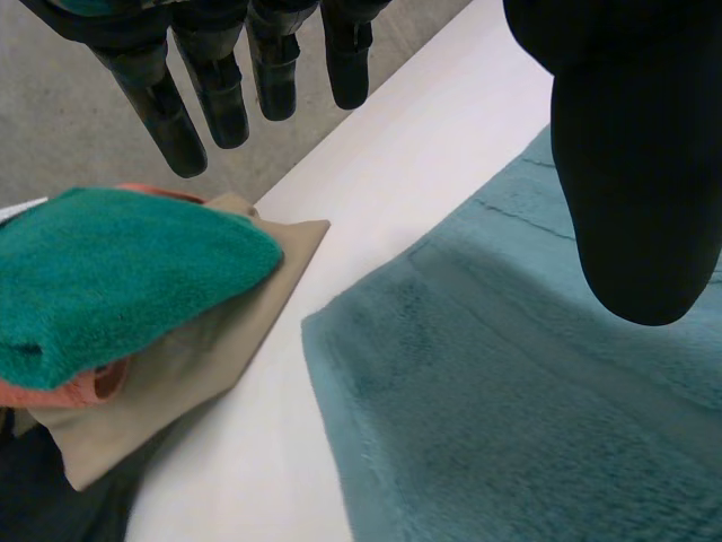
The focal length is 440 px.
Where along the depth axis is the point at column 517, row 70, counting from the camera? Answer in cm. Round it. About 37cm
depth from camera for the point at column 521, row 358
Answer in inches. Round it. About 7in
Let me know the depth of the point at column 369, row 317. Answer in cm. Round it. About 27cm
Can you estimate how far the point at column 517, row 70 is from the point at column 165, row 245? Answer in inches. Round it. About 12in
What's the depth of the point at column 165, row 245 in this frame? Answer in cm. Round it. About 29cm
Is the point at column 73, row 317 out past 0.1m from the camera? Yes
